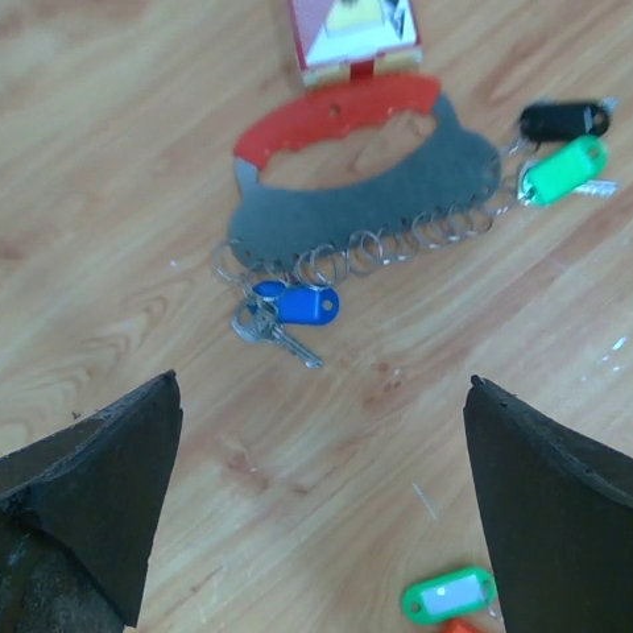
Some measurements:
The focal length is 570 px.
Query: Is the pixel column number of the black key at (563, 121) higher than that of the image's centre column?
(A) no
(B) yes
Result: B
Query: Tapping the blue key at (297, 306) on its left side as the camera sees it: will that move the blue key at (297, 306) away from the black key at (563, 121)?
(A) no
(B) yes
Result: A
Query: If this image were projected onto a thin translucent screen, which side of the green key at (563, 172) would the blue key at (297, 306) seem to be on, right or left, to someone standing beside the projector?
(A) right
(B) left
Result: B
Query: To make more packing room between the gripper and the green key at (563, 172), which direction should the green key at (563, 172) be pushed, as seen from the camera, right or left?
(A) left
(B) right
Result: B
